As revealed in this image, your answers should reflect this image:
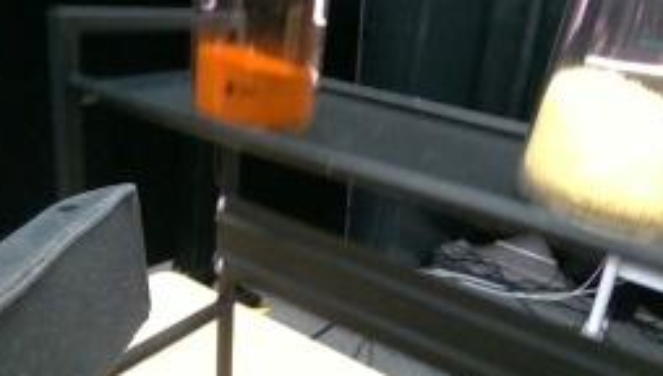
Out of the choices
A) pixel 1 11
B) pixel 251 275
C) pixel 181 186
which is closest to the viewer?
pixel 251 275

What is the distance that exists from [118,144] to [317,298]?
3.670 feet

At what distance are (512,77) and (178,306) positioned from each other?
1888 mm

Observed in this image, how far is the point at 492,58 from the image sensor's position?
7.234 feet

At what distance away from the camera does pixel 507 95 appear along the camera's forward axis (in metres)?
2.208

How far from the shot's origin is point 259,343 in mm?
590

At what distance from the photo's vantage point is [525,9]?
210.3 cm

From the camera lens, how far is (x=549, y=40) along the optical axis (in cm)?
208.7

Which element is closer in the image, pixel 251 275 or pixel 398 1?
pixel 251 275

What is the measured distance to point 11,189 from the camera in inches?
48.75

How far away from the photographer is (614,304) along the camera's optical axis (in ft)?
6.504

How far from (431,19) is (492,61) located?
604 mm

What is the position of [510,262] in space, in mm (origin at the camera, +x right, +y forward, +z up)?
(745, 2326, -308)

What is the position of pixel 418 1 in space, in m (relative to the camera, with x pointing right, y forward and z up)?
(0.251, 1.581, 0.531)

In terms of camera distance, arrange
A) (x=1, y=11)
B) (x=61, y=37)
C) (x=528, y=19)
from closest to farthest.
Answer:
(x=61, y=37) < (x=1, y=11) < (x=528, y=19)

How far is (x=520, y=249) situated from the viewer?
228.5 cm

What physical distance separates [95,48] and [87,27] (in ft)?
3.901

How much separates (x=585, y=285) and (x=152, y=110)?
222.8cm

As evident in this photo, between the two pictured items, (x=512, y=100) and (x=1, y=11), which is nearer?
(x=1, y=11)

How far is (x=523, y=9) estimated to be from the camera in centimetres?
210.7

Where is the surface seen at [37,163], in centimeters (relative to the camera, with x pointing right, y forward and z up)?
(-63.8, 127.7, 5.5)

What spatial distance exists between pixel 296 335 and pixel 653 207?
489mm

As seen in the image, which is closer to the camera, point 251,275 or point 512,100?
point 251,275
